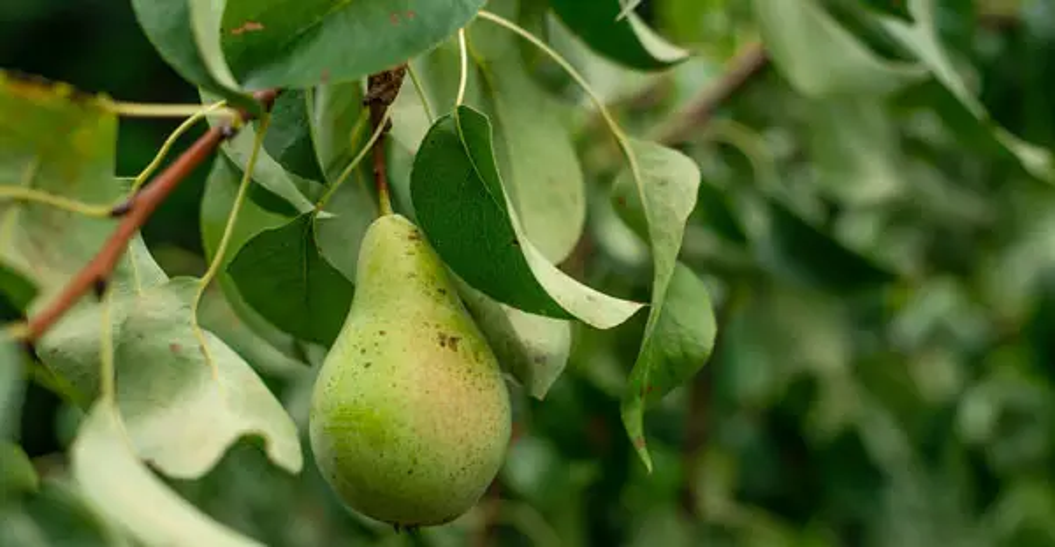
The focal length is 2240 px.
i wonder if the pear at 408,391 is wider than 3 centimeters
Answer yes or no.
Yes

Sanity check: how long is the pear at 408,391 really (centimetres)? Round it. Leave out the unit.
9

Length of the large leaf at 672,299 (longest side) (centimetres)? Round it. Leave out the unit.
10

